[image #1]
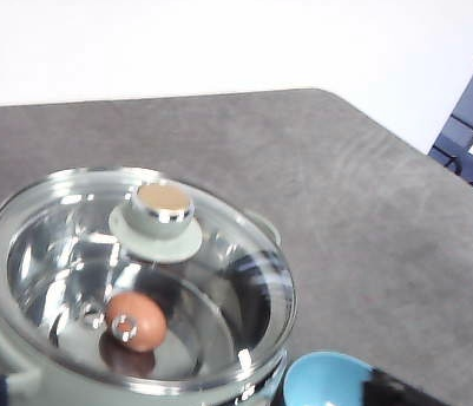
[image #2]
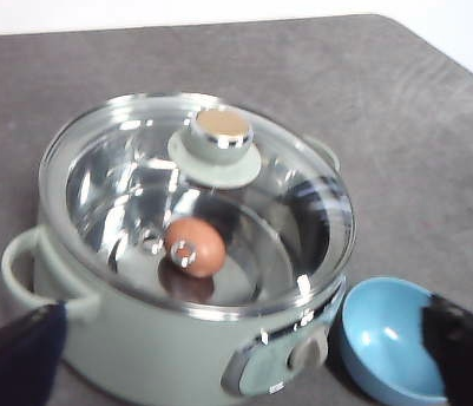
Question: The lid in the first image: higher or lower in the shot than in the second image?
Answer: Lower.

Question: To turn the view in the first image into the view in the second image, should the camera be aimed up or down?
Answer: Down.

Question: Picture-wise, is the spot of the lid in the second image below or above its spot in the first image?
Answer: Above.

